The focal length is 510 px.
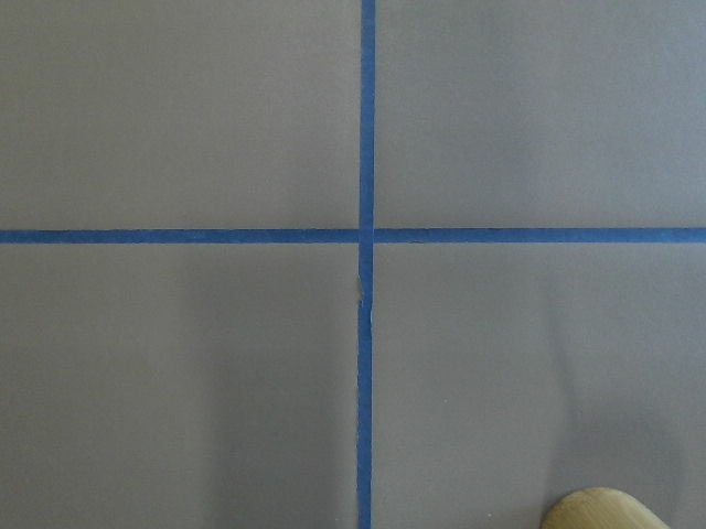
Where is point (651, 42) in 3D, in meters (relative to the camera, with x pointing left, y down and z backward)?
(-0.204, -0.152, -0.349)

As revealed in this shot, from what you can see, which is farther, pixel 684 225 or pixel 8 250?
pixel 8 250

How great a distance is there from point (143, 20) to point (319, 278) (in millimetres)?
230

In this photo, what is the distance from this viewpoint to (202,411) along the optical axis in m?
0.36

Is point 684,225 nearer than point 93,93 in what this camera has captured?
Yes

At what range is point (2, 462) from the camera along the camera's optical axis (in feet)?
1.21

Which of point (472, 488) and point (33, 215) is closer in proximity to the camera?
point (472, 488)

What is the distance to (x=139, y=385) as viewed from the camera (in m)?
0.36

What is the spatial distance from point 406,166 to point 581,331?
16.4 centimetres

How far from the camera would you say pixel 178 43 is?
1.217 feet

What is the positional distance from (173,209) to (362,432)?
207 mm

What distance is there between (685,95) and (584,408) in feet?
0.74

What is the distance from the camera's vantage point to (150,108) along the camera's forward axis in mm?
370

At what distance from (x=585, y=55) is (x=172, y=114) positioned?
29.4 cm

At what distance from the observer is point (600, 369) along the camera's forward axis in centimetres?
34.4

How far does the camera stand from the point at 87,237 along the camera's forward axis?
370 mm

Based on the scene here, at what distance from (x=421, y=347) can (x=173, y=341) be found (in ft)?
0.58

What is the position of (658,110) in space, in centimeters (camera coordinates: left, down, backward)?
(-20.7, -10.4, -34.7)

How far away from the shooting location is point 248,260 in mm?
362

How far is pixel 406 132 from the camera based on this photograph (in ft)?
1.18

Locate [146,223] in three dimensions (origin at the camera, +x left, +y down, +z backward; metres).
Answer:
(0.150, -0.029, -0.368)
